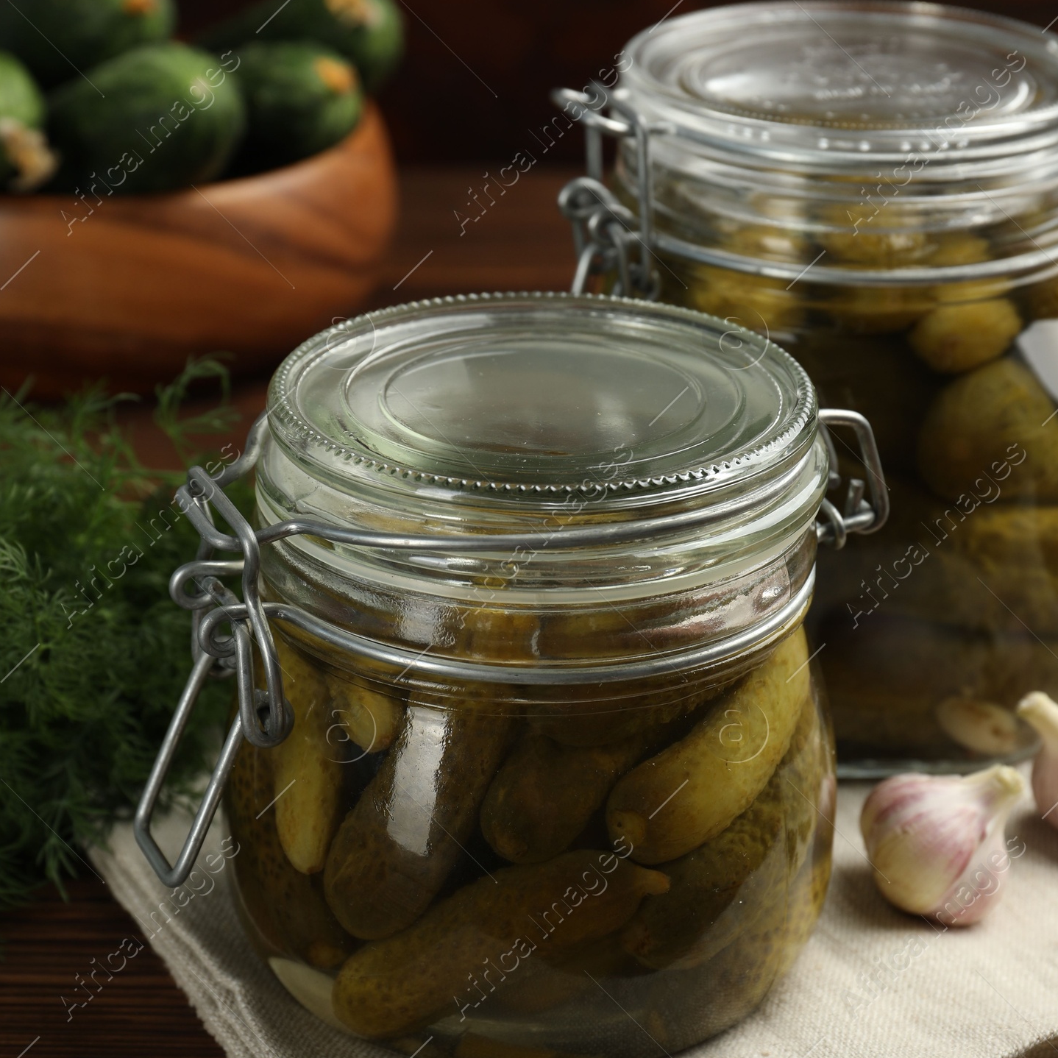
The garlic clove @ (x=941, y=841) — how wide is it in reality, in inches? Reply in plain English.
The garlic clove @ (x=941, y=841) measures 1.2 in across.
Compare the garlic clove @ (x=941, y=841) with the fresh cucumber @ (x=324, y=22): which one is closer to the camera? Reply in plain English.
Comparing the garlic clove @ (x=941, y=841) with the fresh cucumber @ (x=324, y=22), the nearer to the camera is the garlic clove.
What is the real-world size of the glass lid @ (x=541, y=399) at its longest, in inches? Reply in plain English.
Taking its longest dimension, the glass lid @ (x=541, y=399) measures about 3.8 in.
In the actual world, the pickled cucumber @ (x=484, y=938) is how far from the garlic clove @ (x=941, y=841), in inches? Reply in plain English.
The Euclidean distance from the pickled cucumber @ (x=484, y=938) to the garlic clove @ (x=941, y=841) measures 4.3 in.
